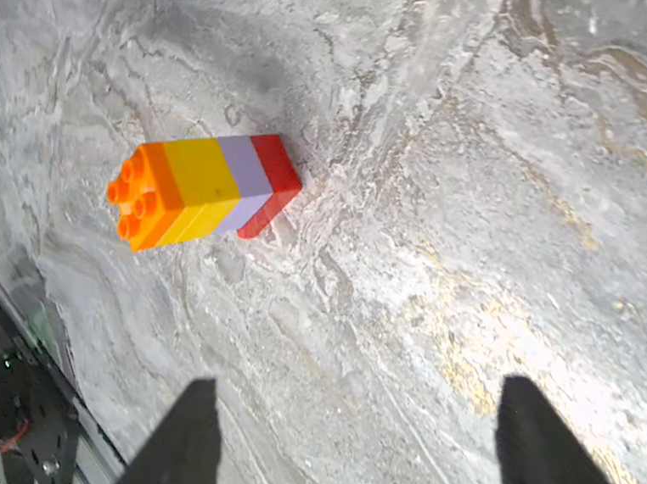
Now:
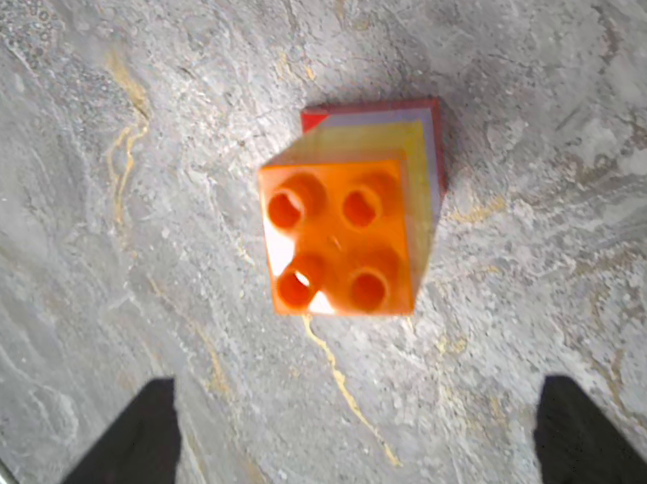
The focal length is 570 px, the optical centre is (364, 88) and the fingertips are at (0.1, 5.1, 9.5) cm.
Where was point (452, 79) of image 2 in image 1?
[279, 118]
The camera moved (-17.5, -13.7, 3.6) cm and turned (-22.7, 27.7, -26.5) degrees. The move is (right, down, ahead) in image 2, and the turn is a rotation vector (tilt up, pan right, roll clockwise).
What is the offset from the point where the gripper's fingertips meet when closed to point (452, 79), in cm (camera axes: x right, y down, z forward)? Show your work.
Same point in image 1: (279, 118)
Lens distortion: small
Corrected for the turn = (279, 118) rotated by (22.7, -27.7, 26.5) degrees = (-11, -269)
Disparity in x = -11 − 452 = -463 px
Pixels from centre = -11 − 364 = -375 px
Depth = (focal length × move right − pixels from centre × move ahead) ÷ disparity = (570 × (-17.5) − (-375) × 3.6) ÷ (-463) = (-9975 − (-1350)) ÷ (-463) = -8625 ÷ (-463) = 18.6 cm
Right of the camera = (x − centre x) × depth ÷ focal length = (452 − 364) × 18.6 ÷ 570 = 2.9 cm
Down from the camera = (y − centre y) × depth ÷ focal length = (79 − 88) × 18.6 ÷ 570 = -0.3 cm
Offset = (right, down, depth) − fingertips = (2.9, -0.3, 18.6) − (0.1, 5.1, 9.5) = (2.8, -5.4, 9.1) cm
Would the fingertips close on that exact spot? no
